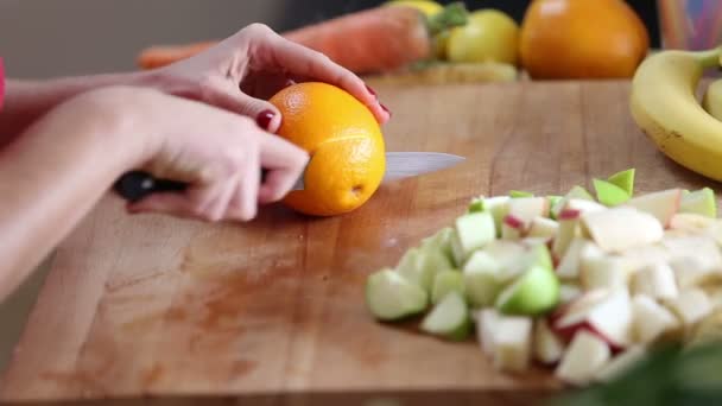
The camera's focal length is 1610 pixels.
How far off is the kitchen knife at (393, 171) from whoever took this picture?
1012 mm.
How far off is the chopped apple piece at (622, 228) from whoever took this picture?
850 mm.
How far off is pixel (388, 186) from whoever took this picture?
1015 mm.
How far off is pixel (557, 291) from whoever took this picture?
821 mm.
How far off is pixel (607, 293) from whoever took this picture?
816 mm.
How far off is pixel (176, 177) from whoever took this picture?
852 mm.
